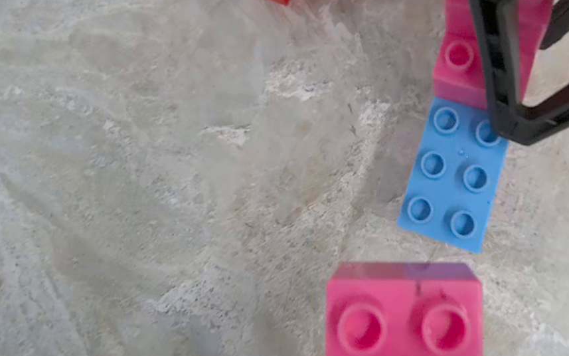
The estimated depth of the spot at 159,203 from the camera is 245 millimetres.
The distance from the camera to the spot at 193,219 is 237 millimetres.
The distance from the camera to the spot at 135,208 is 250 millimetres.
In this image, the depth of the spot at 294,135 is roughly 221 millimetres.
